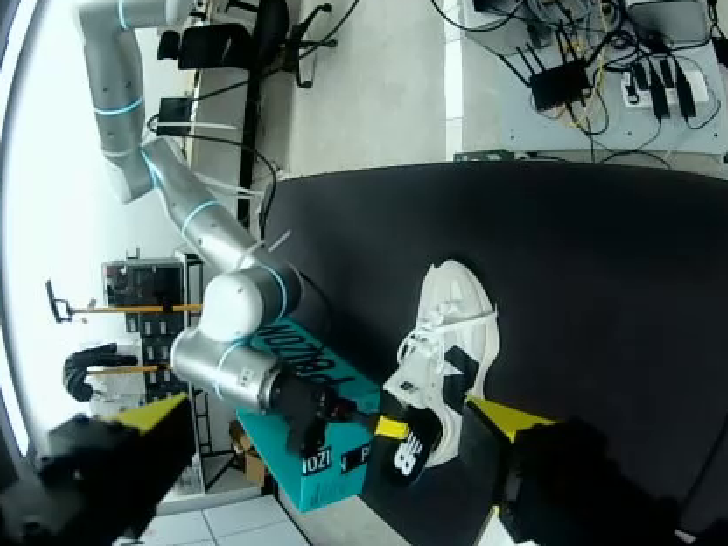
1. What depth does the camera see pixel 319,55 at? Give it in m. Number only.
2.32
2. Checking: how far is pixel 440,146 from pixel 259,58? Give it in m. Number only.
1.45
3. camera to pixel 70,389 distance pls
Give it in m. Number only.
1.96
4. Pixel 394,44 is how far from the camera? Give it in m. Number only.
1.71
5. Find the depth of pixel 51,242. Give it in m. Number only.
2.28
